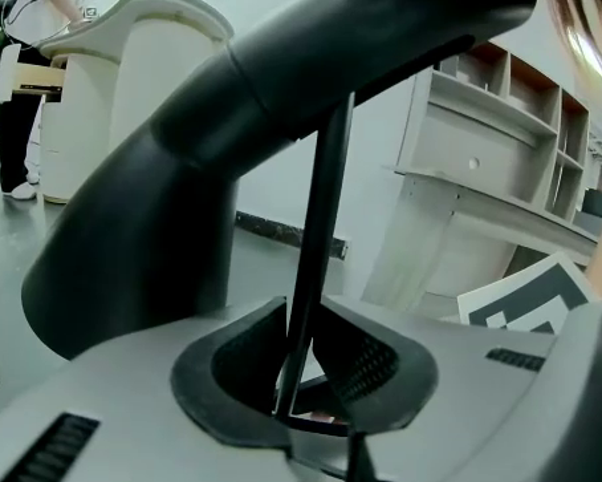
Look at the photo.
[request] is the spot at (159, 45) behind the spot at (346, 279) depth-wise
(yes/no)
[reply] no
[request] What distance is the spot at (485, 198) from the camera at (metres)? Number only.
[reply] 0.294
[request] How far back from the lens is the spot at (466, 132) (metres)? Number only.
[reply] 0.563
